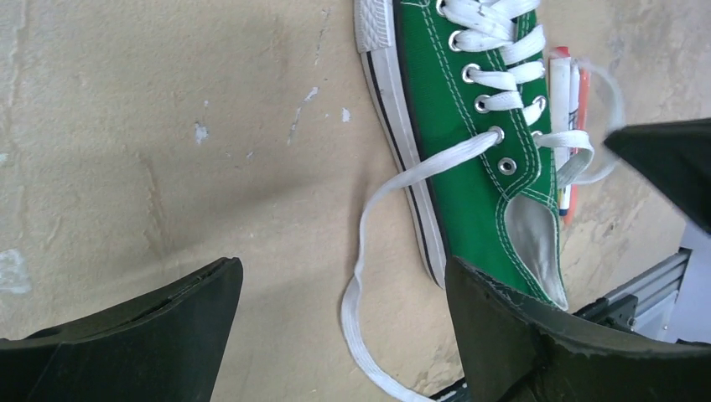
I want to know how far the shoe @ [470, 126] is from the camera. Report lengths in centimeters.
17.7 centimeters or so.
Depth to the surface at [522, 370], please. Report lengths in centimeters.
Maybe 7.8 centimeters.
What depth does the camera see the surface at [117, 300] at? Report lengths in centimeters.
It's roughly 15.0 centimeters from the lens.
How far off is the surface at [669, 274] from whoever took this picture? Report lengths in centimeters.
Approximately 57.0 centimeters.
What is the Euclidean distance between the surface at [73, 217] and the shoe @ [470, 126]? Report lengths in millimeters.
My estimate is 173 millimeters.
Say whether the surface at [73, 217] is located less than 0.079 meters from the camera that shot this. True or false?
false
